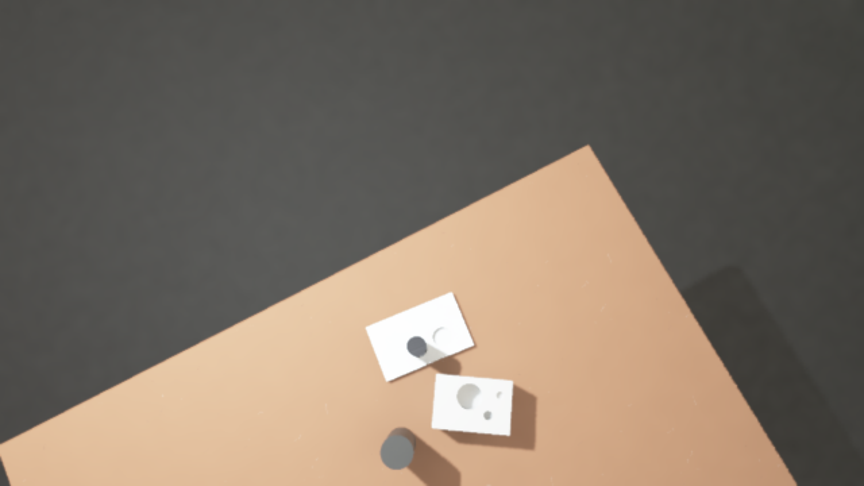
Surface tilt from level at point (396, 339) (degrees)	0
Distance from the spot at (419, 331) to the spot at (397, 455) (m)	0.149
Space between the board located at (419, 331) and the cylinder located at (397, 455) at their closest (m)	0.052
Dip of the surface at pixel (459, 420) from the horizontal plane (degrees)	0
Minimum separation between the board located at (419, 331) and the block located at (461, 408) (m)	0.014
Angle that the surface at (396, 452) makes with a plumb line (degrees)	90
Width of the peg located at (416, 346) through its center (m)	0.022
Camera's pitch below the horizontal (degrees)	78
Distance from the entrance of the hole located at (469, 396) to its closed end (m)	0.031
